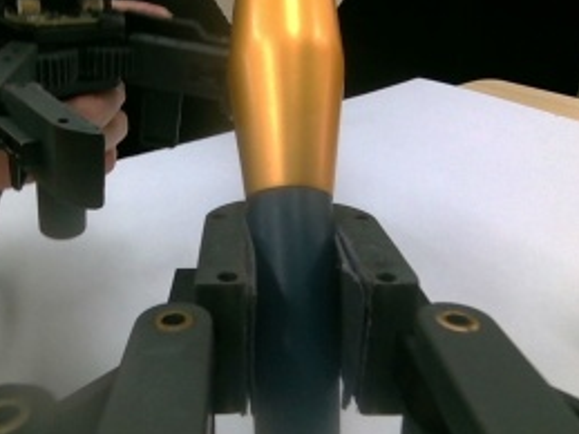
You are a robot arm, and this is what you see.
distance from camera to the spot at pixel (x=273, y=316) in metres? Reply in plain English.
Around 0.081m.
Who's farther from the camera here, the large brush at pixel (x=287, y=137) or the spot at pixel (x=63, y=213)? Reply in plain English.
Probably the spot at pixel (x=63, y=213).
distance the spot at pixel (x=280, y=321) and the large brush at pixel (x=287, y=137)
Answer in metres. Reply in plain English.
I get 0.031m.
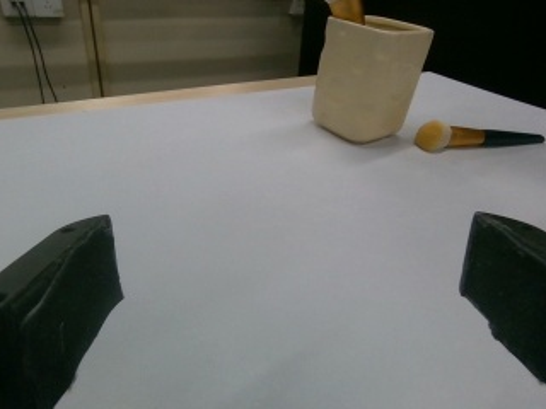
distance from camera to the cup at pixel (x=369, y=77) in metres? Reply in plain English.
Around 0.342m.
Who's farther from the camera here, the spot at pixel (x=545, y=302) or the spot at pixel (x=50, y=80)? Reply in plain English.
Probably the spot at pixel (x=50, y=80).
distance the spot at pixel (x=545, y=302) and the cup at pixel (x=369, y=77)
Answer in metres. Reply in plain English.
I get 0.302m.
